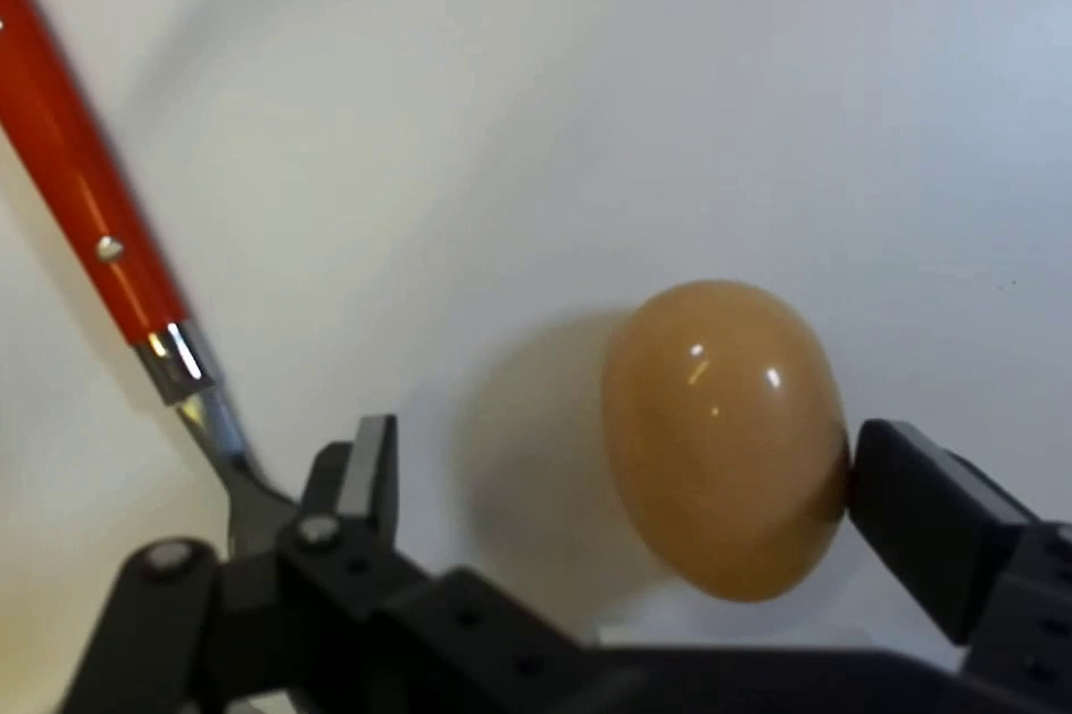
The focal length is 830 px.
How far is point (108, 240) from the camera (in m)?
0.177
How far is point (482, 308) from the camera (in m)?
0.185
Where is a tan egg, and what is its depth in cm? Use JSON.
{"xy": [719, 389], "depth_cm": 14.9}
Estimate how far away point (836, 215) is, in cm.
18.1
